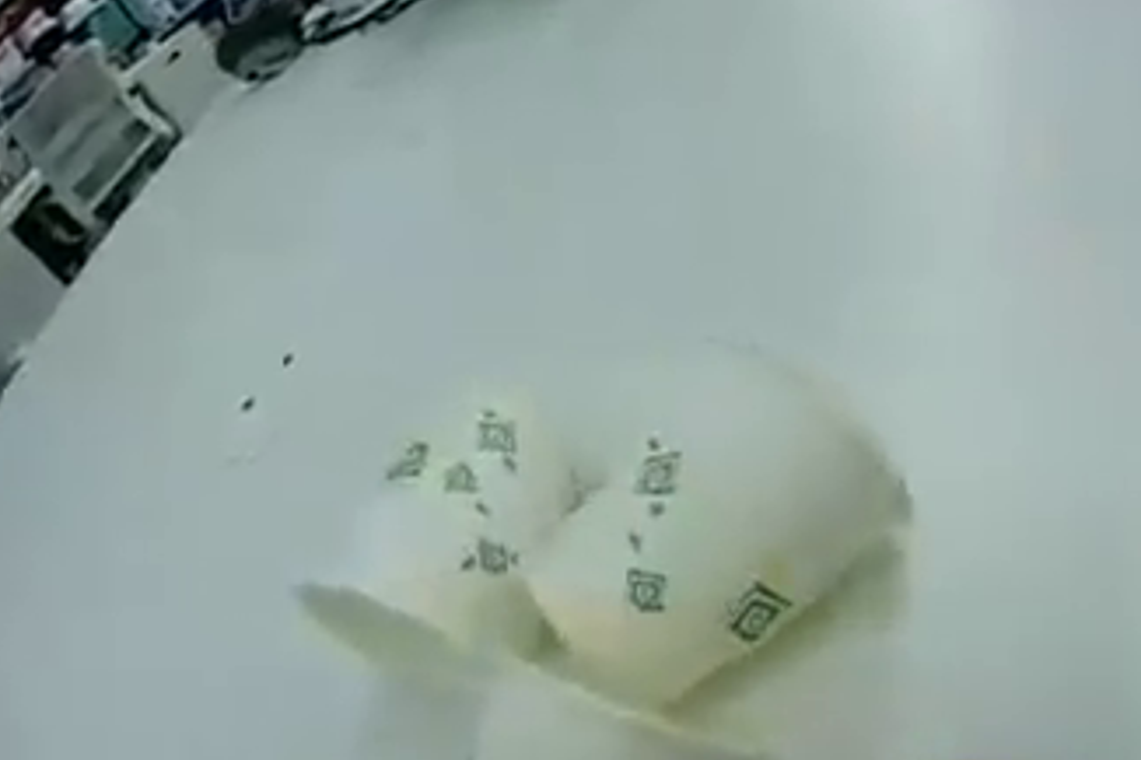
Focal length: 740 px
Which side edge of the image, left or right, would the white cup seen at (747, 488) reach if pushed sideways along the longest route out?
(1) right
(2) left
2

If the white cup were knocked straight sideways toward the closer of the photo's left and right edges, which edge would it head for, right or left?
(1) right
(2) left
1

